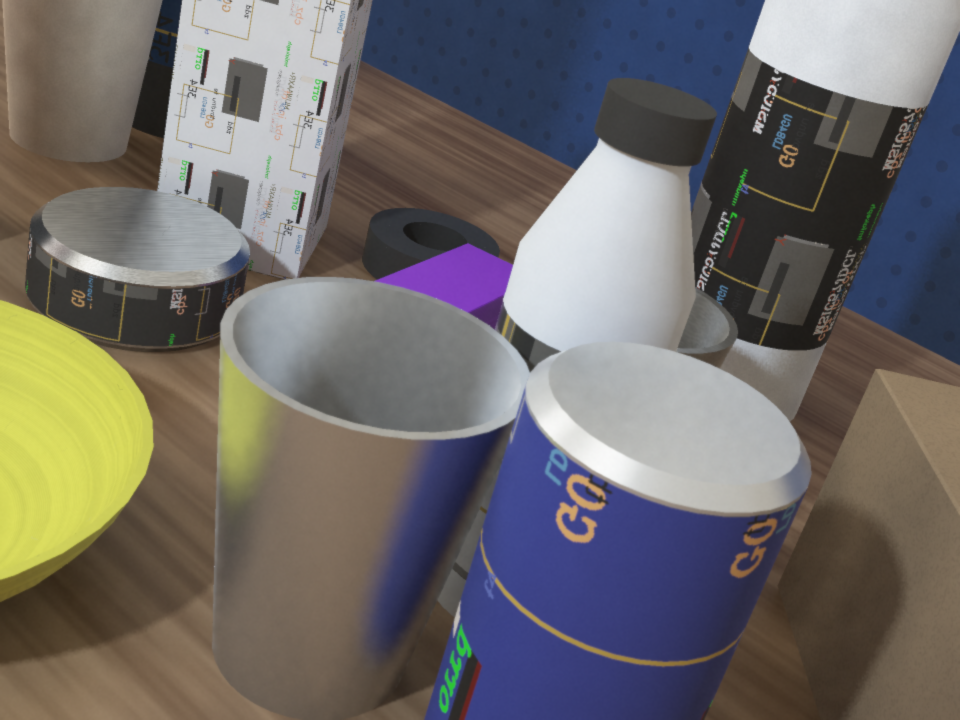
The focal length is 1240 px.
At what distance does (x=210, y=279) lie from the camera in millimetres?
472

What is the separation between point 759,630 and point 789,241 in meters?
0.167

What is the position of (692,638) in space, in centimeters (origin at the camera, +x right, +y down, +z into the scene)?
(4.6, 6.0, 26.6)

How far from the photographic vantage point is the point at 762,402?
28.8cm

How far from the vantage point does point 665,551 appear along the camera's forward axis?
9.94 inches

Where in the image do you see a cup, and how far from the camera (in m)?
(343, 494), 0.286 m

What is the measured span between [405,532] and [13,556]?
127mm

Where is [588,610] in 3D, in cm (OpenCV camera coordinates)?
(2.3, 5.3, 26.2)

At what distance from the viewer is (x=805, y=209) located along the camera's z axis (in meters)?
0.496

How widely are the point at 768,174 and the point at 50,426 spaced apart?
0.289 metres

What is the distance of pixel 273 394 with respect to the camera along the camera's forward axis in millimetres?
280

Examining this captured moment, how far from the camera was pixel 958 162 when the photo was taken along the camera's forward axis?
0.909 m

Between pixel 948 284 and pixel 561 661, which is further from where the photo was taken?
pixel 948 284

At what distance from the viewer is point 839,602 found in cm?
38.8

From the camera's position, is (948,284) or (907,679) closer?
(907,679)

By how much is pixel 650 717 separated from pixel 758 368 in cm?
27.7

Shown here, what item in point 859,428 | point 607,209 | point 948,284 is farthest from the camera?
point 948,284

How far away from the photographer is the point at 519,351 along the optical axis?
34.4 centimetres
